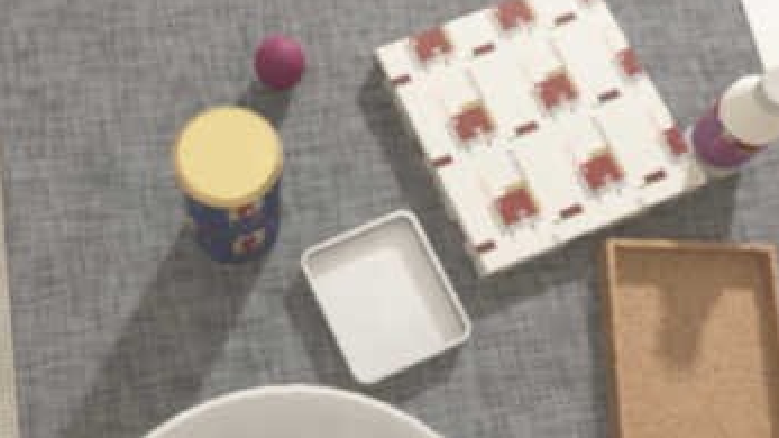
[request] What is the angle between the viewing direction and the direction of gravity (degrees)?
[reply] 22°
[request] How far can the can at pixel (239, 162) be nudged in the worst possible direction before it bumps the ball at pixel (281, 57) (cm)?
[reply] 7 cm
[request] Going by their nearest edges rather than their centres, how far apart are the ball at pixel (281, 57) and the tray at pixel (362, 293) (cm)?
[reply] 12 cm
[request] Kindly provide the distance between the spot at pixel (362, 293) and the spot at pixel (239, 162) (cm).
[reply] 15 cm
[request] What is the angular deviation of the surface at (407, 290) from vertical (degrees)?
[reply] 90°
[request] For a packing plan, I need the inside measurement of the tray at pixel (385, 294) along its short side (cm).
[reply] 8 cm
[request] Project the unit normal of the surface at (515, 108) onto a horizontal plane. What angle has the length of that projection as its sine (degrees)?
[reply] 0°
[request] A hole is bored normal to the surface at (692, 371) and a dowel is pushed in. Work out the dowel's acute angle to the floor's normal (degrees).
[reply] 0°
